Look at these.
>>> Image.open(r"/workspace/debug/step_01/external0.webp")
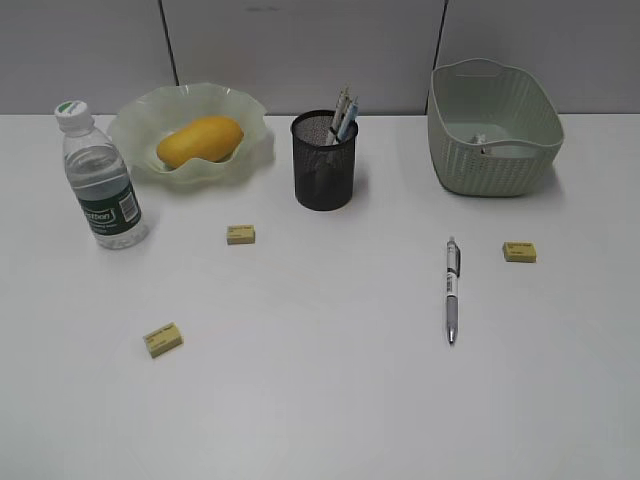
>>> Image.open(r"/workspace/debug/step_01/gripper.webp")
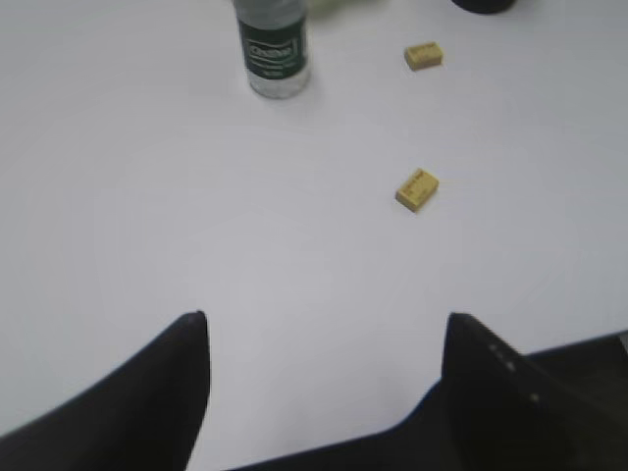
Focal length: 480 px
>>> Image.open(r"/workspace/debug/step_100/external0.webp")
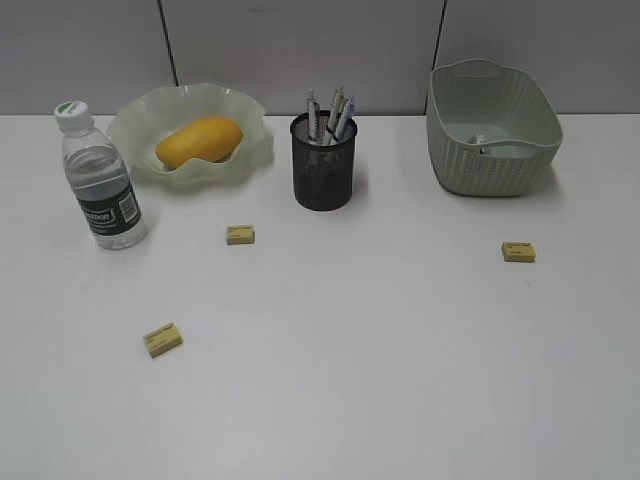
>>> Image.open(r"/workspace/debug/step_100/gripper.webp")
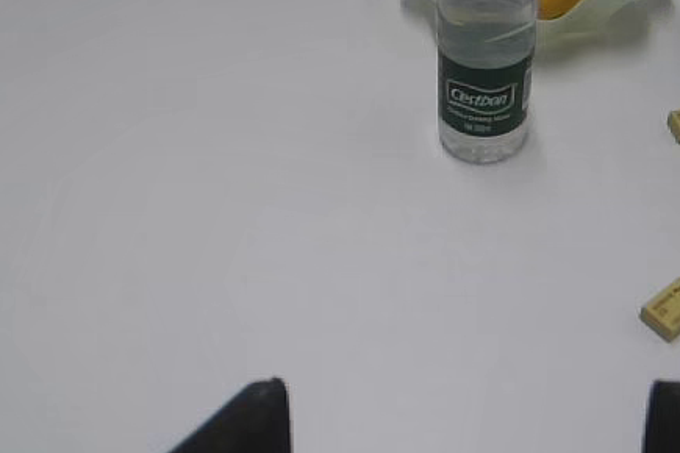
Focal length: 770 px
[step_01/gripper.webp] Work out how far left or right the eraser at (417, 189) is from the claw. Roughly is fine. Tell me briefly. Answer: Probably 74mm right.
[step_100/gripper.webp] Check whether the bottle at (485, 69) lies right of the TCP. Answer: Yes
